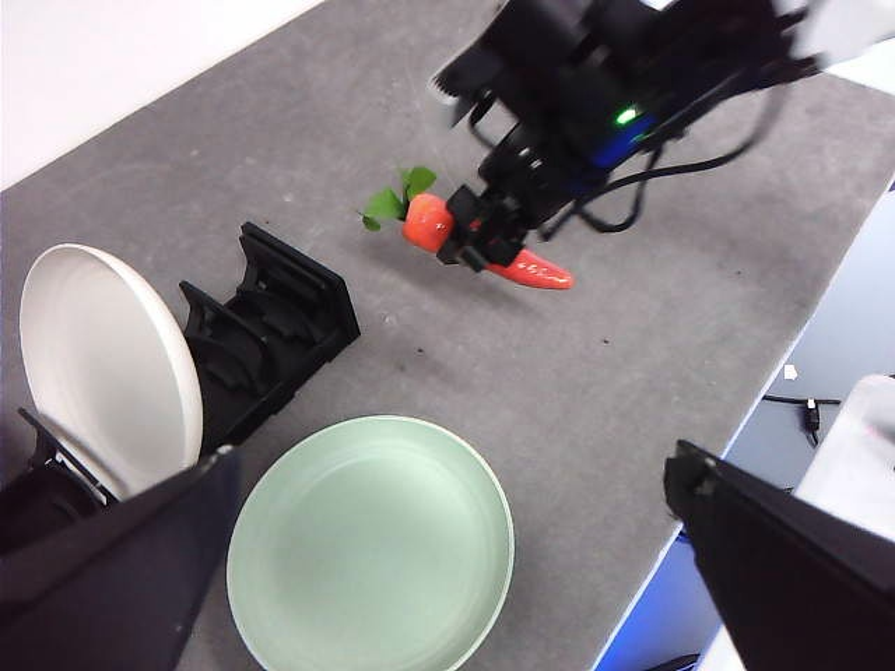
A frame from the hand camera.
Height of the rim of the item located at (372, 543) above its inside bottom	1.9 centimetres
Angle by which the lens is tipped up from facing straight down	35°
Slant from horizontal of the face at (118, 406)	53°
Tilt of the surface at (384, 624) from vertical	88°
